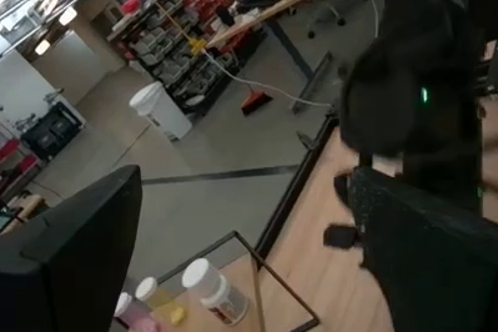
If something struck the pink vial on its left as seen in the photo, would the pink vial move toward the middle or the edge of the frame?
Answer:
the middle
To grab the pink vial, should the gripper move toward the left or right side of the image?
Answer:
left
